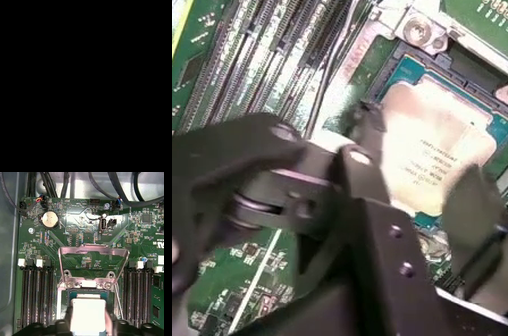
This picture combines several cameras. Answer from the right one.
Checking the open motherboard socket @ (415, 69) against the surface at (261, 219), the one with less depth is the surface at (261, 219).
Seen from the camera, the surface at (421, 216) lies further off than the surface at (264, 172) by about 6.6 centimeters.
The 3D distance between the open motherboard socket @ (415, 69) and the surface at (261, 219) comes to 7.2 centimeters.
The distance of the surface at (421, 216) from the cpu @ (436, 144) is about 3.2 centimeters.
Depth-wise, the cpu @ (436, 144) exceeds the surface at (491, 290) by 4.8 centimeters.
